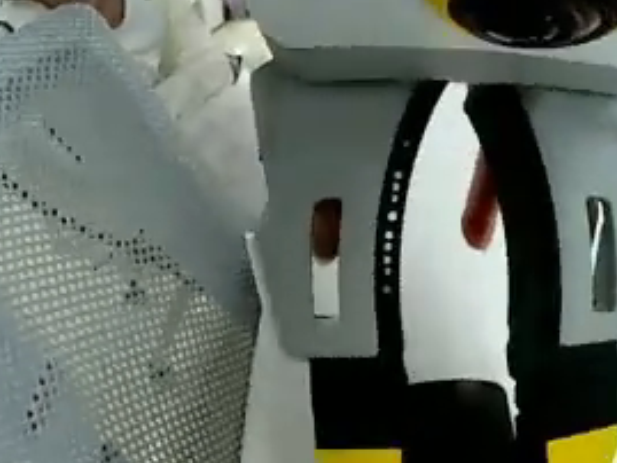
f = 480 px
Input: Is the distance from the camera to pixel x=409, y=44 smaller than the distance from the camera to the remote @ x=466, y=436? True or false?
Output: true
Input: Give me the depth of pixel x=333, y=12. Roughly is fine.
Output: 7 centimetres
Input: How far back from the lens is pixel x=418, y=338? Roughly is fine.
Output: 18 centimetres
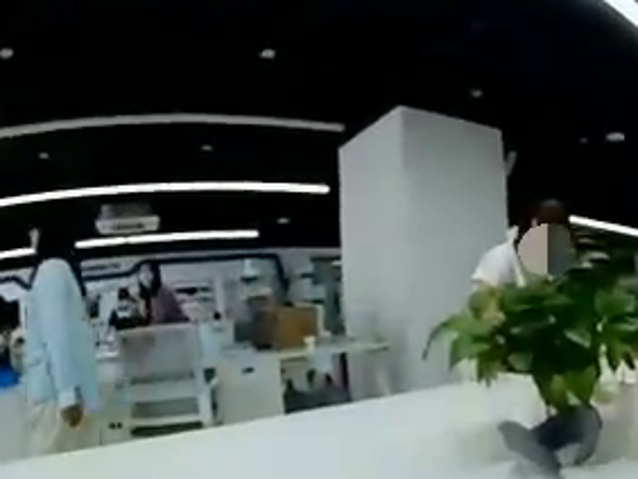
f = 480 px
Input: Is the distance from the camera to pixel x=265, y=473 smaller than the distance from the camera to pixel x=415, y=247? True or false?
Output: true
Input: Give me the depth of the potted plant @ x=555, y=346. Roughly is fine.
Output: 66 centimetres
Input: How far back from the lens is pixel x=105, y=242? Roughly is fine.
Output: 498 centimetres
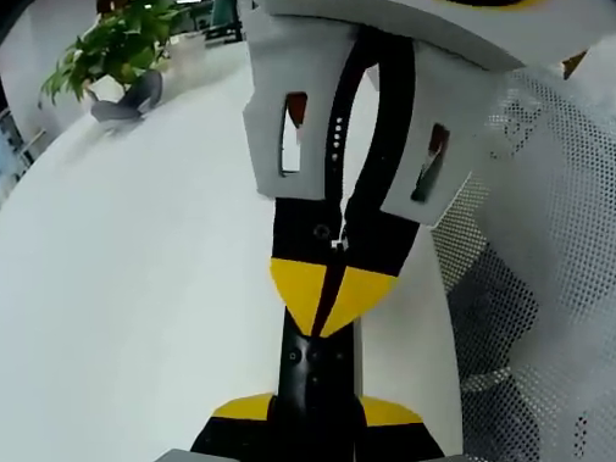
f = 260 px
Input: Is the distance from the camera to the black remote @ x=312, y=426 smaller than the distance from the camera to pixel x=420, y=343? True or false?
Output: true
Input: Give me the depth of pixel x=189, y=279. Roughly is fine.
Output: 17 centimetres
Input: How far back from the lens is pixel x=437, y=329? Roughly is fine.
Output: 14 centimetres
